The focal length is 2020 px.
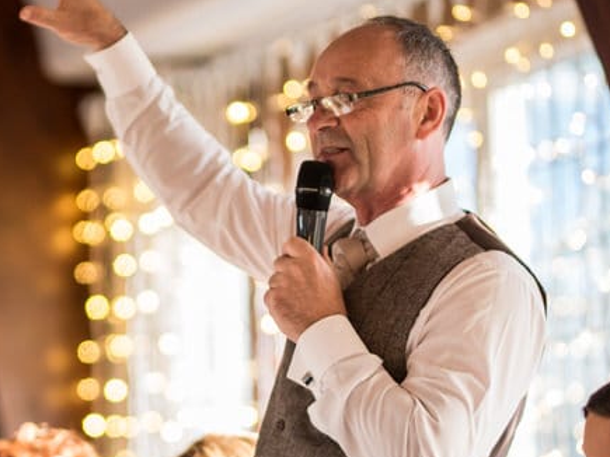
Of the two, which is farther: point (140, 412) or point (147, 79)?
point (140, 412)

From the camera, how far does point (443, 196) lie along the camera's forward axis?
3.33 meters

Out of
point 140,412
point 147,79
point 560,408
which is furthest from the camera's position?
point 140,412

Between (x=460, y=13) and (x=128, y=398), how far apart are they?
2.10m

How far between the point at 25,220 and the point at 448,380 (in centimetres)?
447

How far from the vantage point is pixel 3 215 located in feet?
23.4

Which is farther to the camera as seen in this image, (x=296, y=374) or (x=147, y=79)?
(x=147, y=79)

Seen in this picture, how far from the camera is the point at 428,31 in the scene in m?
3.41

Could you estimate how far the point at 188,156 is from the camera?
147 inches

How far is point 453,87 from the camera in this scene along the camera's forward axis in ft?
11.2

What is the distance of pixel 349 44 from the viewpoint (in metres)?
3.37

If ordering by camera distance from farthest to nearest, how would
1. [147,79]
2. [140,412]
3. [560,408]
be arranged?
[140,412] > [560,408] > [147,79]

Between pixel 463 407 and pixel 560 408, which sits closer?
pixel 463 407

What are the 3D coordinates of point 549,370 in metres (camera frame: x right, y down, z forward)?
(0.63, 0.37, 5.30)

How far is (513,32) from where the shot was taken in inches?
218

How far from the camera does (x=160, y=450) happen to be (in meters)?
6.75

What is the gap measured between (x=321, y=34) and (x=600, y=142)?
1227 millimetres

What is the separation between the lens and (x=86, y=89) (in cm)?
732

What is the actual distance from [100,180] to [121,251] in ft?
0.95

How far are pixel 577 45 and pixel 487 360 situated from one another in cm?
252

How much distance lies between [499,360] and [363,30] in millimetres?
688

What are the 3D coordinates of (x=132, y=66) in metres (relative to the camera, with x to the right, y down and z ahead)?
(-0.31, -0.29, 3.65)

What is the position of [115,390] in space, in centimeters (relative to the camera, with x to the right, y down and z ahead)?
(-66, 56, 702)
